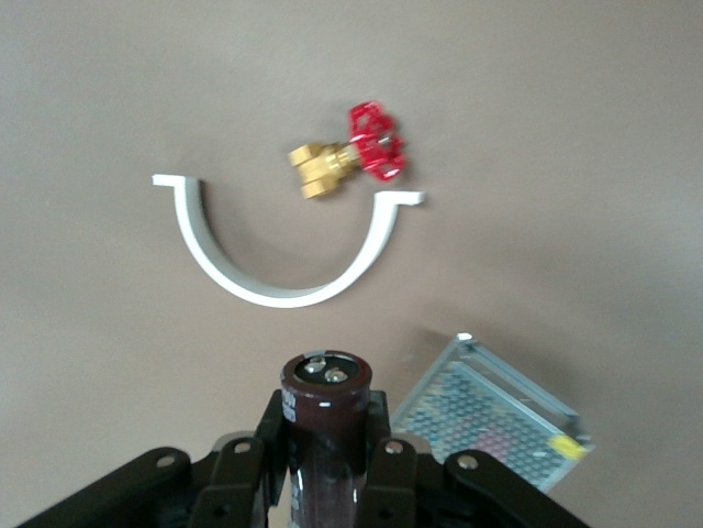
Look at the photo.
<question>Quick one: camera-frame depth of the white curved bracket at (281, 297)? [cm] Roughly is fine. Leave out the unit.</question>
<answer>32</answer>
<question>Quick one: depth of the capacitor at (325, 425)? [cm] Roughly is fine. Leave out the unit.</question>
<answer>13</answer>
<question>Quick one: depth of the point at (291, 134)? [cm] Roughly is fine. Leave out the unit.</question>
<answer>31</answer>
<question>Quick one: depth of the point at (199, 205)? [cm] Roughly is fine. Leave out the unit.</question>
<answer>33</answer>
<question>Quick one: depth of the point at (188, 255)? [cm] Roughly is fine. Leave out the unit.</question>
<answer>35</answer>
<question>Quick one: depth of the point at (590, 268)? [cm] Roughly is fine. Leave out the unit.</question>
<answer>28</answer>
